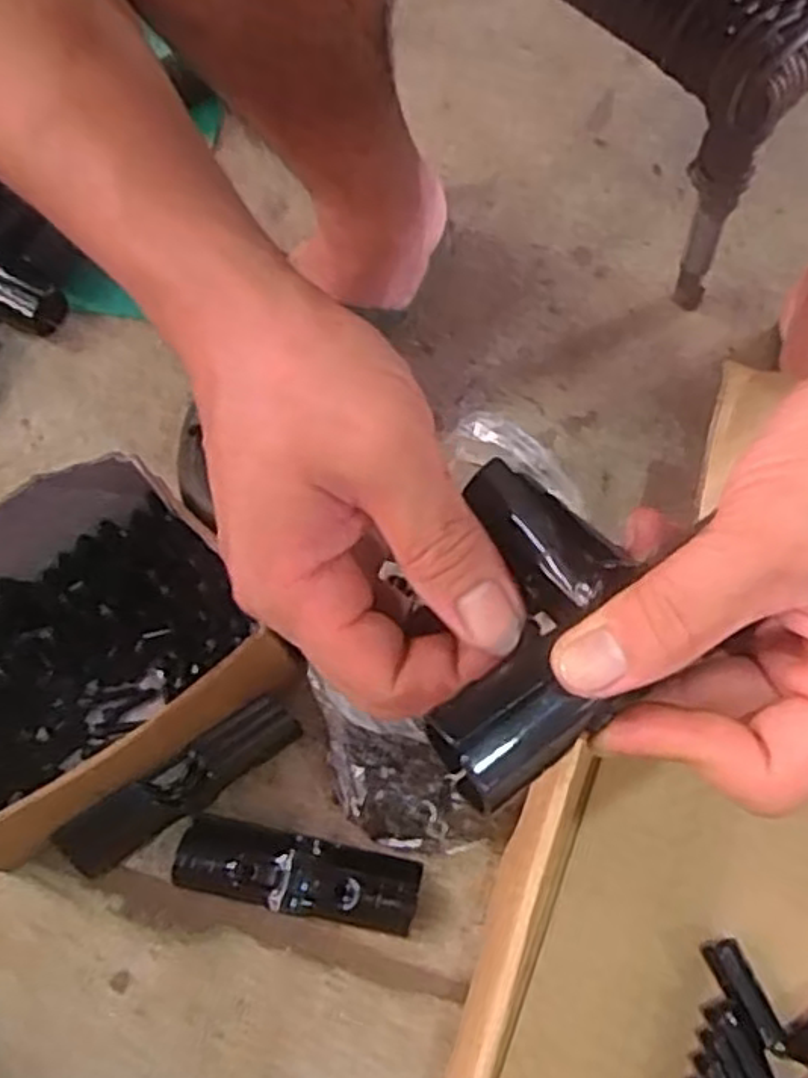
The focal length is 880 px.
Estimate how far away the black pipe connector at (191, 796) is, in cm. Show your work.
Endpoints: (66, 862), (292, 714)
True span ≈ 14.9 cm
Span in the image = √((292 − 66)² + (862 − 714)²) = 270 px
Depth = focal length × true span ÷ span in the image = 880 × 14.9 ÷ 270 = 48.6 cm
